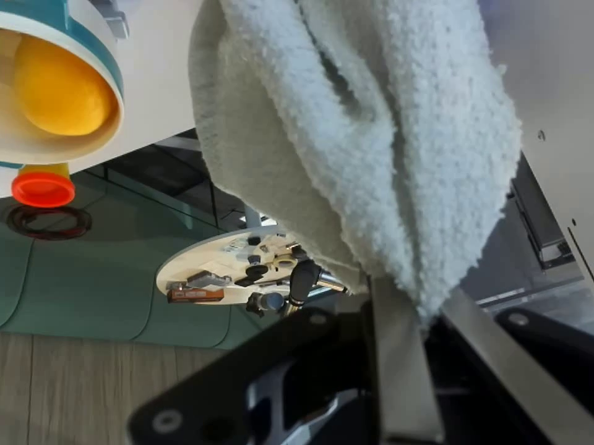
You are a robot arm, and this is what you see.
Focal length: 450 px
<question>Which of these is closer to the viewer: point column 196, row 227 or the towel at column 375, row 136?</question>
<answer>The towel at column 375, row 136.</answer>
